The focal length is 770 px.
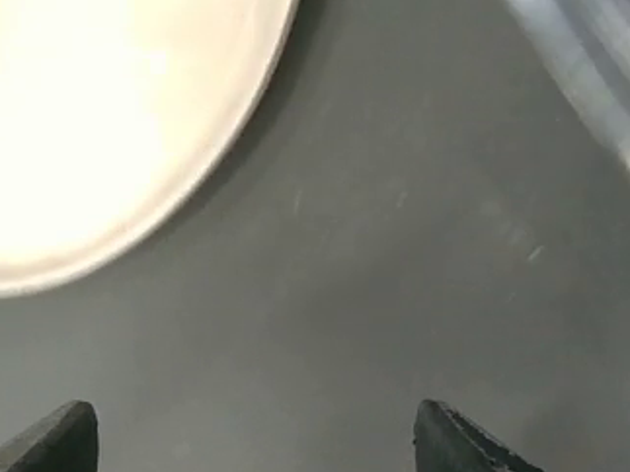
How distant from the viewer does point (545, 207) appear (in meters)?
0.177

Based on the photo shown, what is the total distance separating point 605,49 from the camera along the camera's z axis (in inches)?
6.77

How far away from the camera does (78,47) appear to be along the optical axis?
210mm

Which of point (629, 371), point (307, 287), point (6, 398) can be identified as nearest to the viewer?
point (629, 371)

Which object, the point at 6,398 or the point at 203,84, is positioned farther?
the point at 6,398

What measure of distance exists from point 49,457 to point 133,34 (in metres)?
0.128

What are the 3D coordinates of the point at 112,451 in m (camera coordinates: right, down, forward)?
(-0.060, 0.064, 0.220)

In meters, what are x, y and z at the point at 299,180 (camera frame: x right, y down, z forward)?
(-0.004, -0.014, 0.197)

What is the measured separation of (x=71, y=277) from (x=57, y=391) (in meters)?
0.040

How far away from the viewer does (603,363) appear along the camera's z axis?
0.173 m

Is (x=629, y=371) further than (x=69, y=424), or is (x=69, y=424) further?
(x=629, y=371)

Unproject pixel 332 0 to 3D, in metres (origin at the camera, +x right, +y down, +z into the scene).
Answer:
(0.004, -0.057, 0.193)

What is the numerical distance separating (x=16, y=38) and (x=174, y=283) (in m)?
0.083

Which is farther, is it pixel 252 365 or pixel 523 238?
pixel 252 365

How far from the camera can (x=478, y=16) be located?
0.594 ft

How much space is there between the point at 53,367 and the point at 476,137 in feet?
0.457

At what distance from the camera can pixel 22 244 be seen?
8.65 inches

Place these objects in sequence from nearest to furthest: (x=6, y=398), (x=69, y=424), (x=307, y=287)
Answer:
(x=69, y=424), (x=307, y=287), (x=6, y=398)

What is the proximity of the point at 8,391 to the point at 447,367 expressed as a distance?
13.8 cm

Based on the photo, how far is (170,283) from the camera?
0.691ft

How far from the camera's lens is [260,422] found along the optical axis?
20.3cm

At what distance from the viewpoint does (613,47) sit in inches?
6.75

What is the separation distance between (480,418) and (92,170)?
12.2 centimetres
